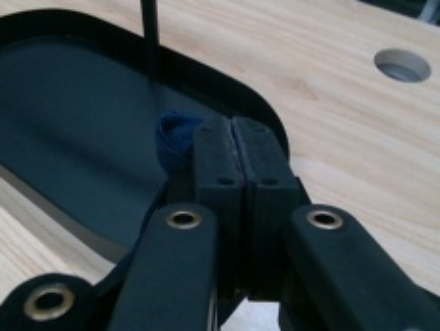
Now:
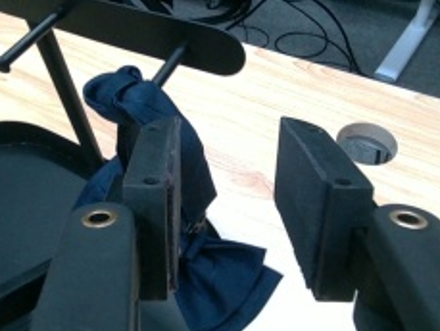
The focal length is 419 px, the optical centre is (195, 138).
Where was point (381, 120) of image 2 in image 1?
[416, 48]
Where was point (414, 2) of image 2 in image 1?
[419, 3]
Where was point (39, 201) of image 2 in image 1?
[85, 83]
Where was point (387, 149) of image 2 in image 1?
[419, 74]
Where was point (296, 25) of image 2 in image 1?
hidden
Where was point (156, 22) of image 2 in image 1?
out of view
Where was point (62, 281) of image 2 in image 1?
on the gripper
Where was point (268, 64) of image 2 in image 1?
out of view
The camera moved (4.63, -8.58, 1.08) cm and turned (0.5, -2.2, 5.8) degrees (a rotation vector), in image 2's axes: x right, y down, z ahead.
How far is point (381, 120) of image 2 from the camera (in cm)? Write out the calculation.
Match in image 1: (416, 48)
Lens distortion: small
With the camera's turn undone = (416, 48) rotated by (-0.5, 2.2, -5.8) degrees = (426, 27)
Disparity in y = 27 - 120 = -93 px
Pixels from centre = 27 - 138 = -111 px
Depth = (focal length * move down - pixels from centre * move ahead) / disparity = (419 * (-8.58) - (-111) * 1.08) / (-93) = (-3595.02 - (-119.88)) / (-93) = -3475.14 / (-93) = 37.4 cm
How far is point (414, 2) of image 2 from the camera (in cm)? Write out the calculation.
Match in image 1: (419, 3)
Lens distortion: small
With the camera's turn undone = (419, 3) rotated by (-0.5, 2.2, -5.8) degrees = (424, -19)
Disparity in y = -19 - 2 = -21 px
Pixels from centre = -19 - 138 = -157 px
Depth = (focal length * move down - pixels from centre * move ahead) / disparity = (419 * (-8.58) - (-157) * 1.08) / (-21) = (-3595.02 - (-169.56)) / (-21) = -3425.46 / (-21) = 163.1 cm
